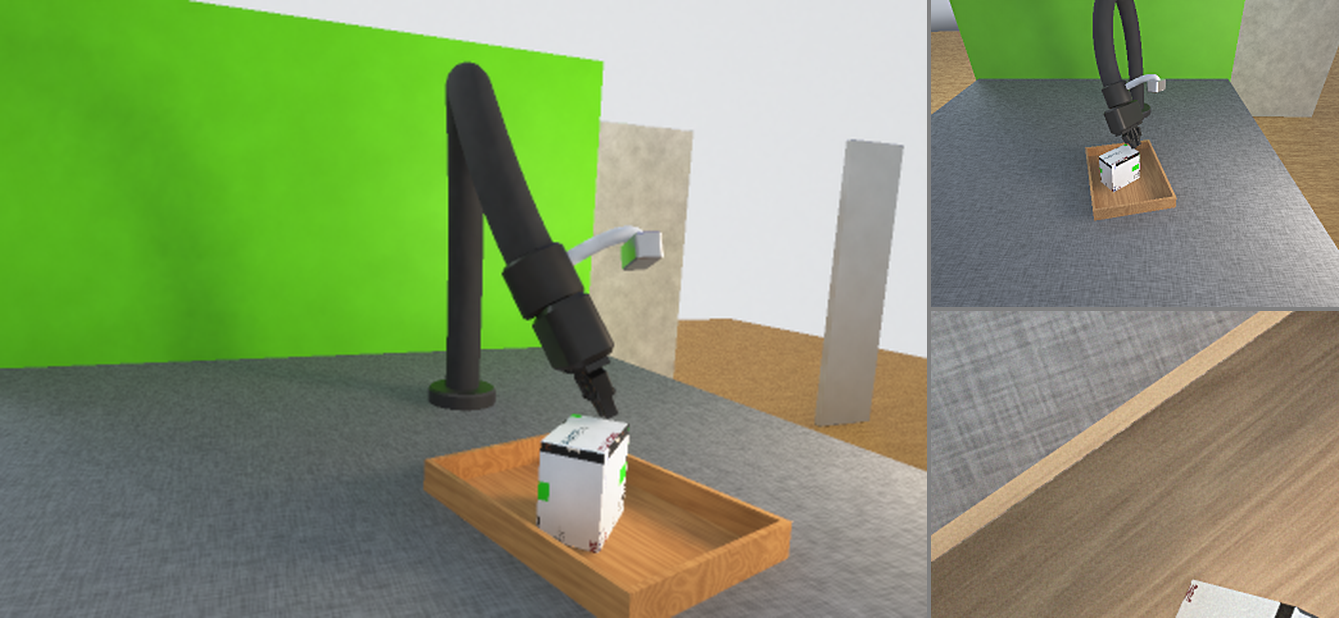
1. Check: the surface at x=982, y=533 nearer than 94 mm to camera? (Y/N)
N
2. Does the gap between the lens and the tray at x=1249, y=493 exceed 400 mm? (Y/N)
N
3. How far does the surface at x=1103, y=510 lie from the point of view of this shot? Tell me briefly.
Approximately 199 mm.
